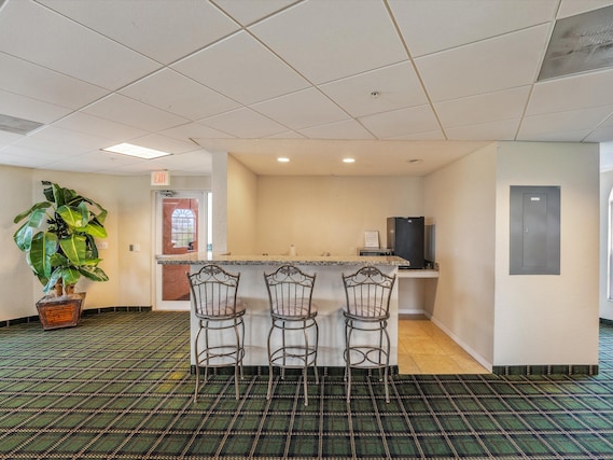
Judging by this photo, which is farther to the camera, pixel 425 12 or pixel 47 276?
pixel 47 276

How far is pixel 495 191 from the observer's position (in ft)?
9.40

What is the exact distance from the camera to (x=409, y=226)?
172 inches

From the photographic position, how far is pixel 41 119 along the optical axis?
8.57 ft

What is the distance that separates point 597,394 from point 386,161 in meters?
3.32

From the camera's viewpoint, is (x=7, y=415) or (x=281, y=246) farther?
(x=281, y=246)

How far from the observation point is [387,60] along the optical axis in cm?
154

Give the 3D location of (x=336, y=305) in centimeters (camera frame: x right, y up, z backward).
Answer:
(34, -82, -291)

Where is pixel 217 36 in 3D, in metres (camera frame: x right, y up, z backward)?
(-0.45, 0.99, -1.41)

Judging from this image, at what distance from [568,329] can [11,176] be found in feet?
26.9

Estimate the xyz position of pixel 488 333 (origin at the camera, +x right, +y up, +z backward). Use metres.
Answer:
(2.08, -1.18, -2.96)

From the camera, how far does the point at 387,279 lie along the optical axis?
268 centimetres

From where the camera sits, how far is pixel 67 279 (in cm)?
435

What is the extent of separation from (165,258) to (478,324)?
3.62m

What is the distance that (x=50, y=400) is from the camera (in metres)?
2.60

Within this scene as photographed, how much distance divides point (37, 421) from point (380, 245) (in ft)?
14.9

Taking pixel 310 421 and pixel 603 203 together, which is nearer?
pixel 310 421

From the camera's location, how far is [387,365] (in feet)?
8.12

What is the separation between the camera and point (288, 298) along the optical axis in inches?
109

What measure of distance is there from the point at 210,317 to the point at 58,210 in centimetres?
361

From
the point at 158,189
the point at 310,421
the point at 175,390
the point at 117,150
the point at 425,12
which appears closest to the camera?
the point at 425,12

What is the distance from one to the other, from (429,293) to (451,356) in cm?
147

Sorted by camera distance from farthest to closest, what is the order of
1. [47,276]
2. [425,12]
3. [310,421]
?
[47,276]
[310,421]
[425,12]
